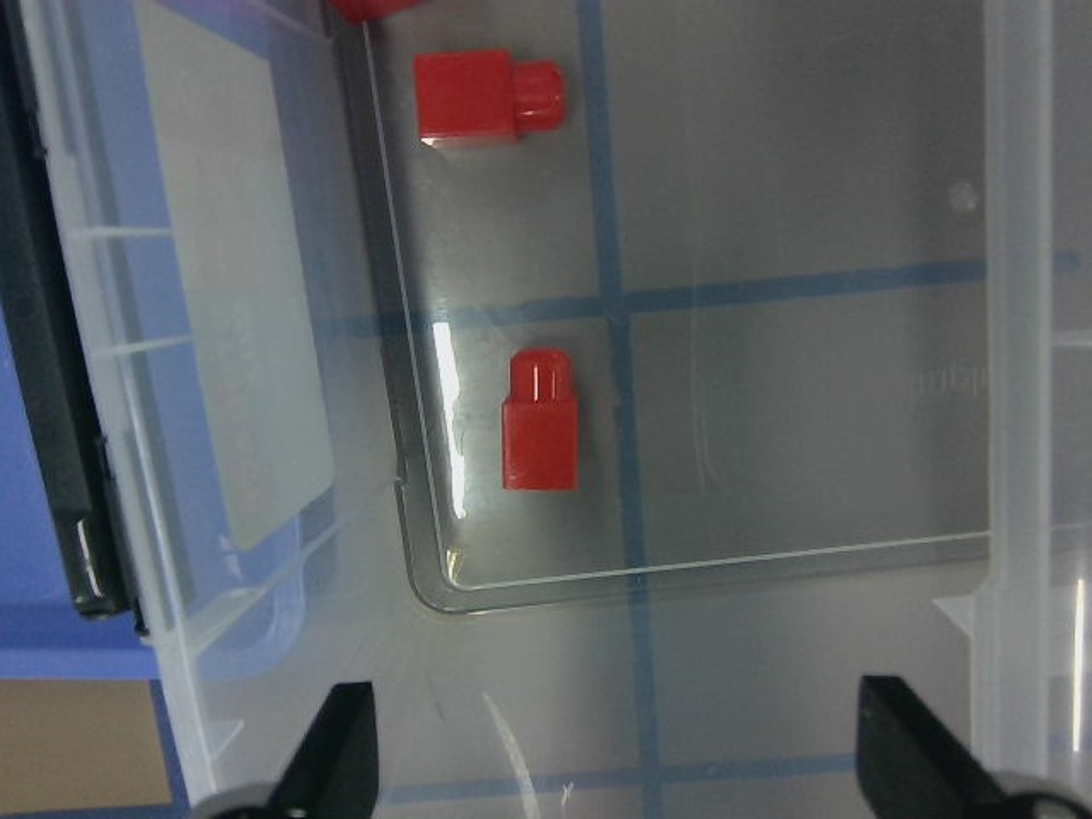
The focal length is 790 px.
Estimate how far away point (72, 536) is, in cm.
22.1
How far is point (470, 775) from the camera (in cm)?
39.4
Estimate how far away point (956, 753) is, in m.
0.12
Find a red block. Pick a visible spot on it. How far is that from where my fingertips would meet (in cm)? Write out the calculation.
Where the fingertips would meet: pixel (611, 696), depth ≈ 16.0 cm
Red block: pixel (540, 408), depth ≈ 32.2 cm
Forward = object depth − fingertip depth = 32.2 − 16.0 = 16.2 cm
Right of the fingertips ≈ -1.7 cm
Down from the fingertips ≈ -5.9 cm
Straight-line distance = √(forward² + right² + down²) = √(16.2² + (-1.7)² + (-5.9)²) = 17.3 cm
